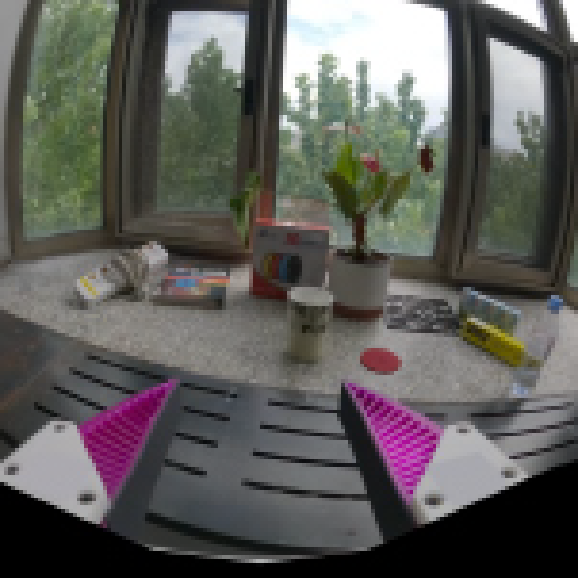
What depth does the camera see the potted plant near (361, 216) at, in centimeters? 85.2 centimeters.
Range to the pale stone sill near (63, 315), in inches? 27.3 inches.
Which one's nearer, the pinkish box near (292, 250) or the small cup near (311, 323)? The small cup.
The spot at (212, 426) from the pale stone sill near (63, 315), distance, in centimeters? 51.2 centimeters.
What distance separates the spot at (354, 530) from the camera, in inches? 12.5 inches.
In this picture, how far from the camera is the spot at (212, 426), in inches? 18.6 inches.
